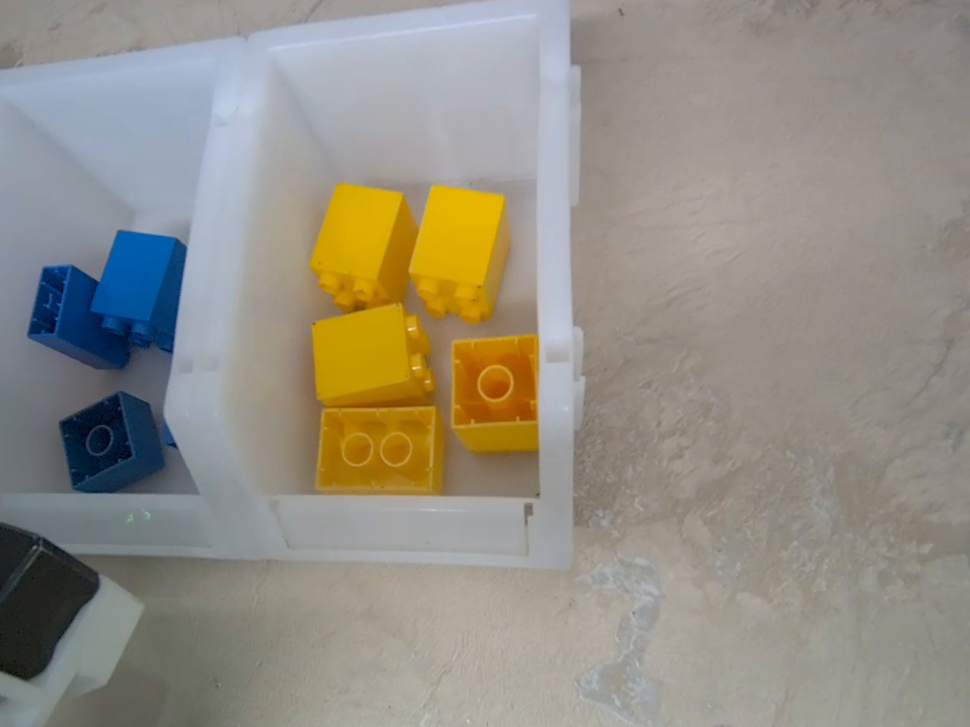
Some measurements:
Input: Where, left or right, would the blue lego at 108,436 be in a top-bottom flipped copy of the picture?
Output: Left.
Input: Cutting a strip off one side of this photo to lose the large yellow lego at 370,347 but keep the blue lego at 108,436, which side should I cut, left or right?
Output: Right.
